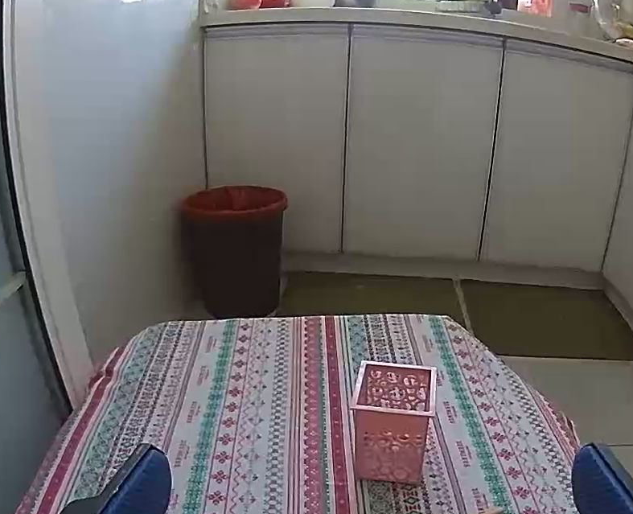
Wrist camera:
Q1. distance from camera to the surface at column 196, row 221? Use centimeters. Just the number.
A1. 117.6

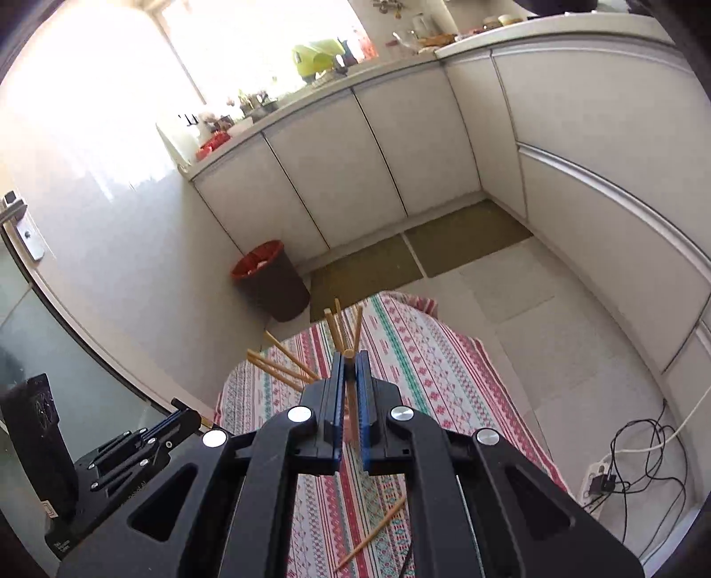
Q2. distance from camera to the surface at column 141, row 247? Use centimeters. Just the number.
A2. 66.4

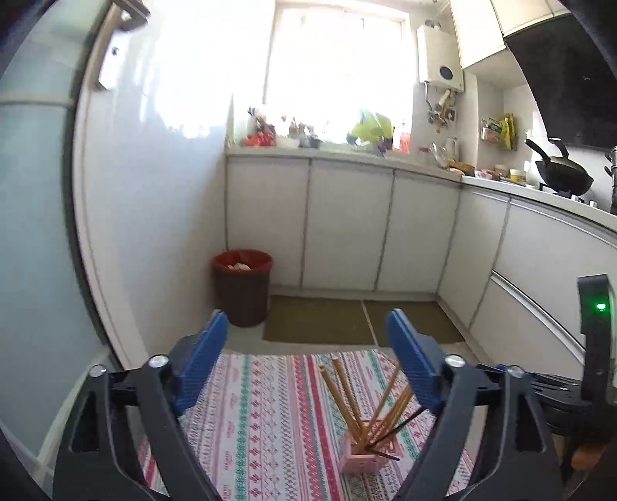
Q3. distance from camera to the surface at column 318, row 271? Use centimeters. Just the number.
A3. 123.2

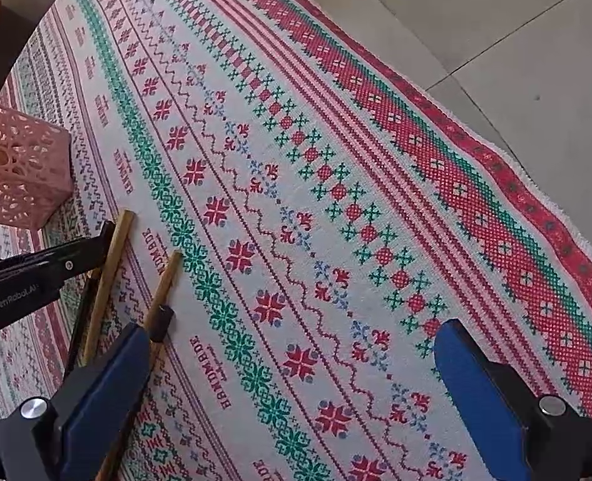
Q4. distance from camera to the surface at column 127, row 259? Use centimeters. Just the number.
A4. 22.5

